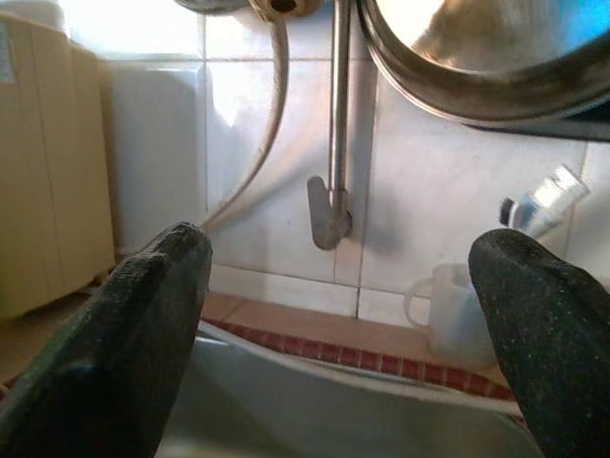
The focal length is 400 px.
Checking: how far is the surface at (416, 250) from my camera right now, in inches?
I'd estimate 16.2 inches.

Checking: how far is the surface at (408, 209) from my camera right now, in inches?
I'd estimate 15.9 inches.

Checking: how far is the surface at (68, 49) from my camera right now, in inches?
I'd estimate 15.6 inches.

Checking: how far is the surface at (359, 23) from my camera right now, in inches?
I'd estimate 14.6 inches.

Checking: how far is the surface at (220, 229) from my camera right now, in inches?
I'd estimate 18.7 inches.

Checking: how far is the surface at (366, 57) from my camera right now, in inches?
I'd estimate 15.0 inches.

